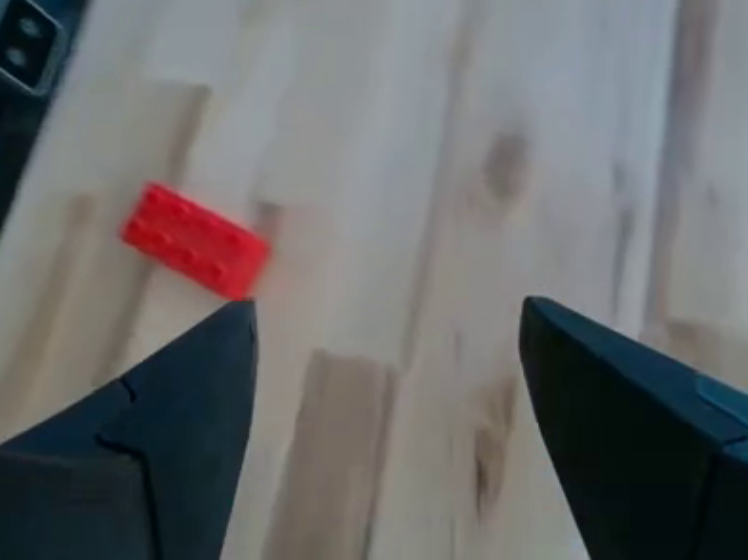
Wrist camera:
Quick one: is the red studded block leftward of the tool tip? Yes
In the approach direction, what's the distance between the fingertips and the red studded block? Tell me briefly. 160 millimetres ahead.
